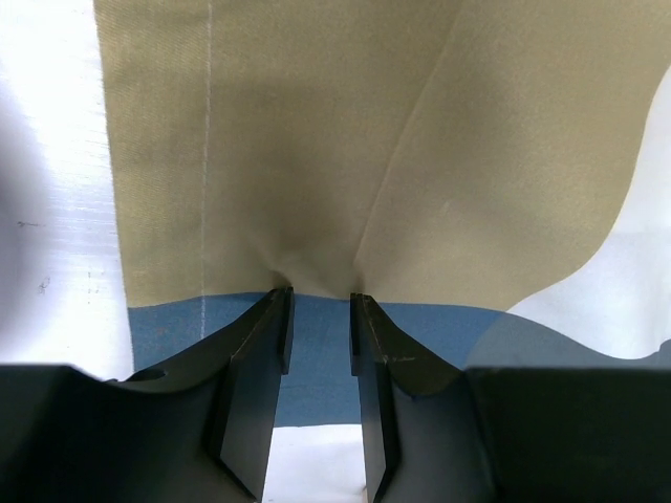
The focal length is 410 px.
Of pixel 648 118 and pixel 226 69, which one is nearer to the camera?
pixel 226 69

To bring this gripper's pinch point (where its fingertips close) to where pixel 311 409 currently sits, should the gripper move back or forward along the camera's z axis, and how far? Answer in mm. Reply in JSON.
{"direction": "forward", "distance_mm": 52}

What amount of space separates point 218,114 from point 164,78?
1.4cm

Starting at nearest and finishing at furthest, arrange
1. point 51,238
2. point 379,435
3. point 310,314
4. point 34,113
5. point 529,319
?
point 379,435 < point 34,113 < point 51,238 < point 310,314 < point 529,319

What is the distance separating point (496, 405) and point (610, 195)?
131mm

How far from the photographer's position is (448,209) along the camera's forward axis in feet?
0.42

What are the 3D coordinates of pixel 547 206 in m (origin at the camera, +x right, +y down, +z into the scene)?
(0.068, -0.015, 0.131)

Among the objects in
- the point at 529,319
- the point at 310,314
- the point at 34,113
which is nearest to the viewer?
the point at 34,113

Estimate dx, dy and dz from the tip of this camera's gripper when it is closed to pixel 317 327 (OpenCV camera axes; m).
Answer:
(-0.001, 0.011, 0.011)

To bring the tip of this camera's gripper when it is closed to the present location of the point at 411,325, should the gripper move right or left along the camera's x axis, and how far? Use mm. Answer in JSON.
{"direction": "right", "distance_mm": 37}

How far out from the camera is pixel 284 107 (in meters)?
0.10

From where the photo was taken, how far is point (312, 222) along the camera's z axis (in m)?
0.13

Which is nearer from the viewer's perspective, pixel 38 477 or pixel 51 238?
pixel 38 477

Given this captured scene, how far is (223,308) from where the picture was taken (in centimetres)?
14.5

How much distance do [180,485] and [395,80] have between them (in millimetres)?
94

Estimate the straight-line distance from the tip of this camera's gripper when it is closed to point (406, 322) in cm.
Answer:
4.1

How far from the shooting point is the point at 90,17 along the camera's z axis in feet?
0.27

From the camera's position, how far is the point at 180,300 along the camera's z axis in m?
0.14

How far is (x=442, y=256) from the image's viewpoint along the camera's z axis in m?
0.14

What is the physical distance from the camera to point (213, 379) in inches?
2.80

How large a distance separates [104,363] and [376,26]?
151 millimetres

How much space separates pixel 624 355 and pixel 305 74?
0.20m

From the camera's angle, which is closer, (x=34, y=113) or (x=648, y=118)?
(x=34, y=113)

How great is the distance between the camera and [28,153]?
0.320ft

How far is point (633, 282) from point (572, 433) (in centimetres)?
16.6

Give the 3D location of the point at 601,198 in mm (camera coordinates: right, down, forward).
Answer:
(87, -19, 133)

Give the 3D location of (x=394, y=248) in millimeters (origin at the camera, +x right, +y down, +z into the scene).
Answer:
(20, -2, 138)
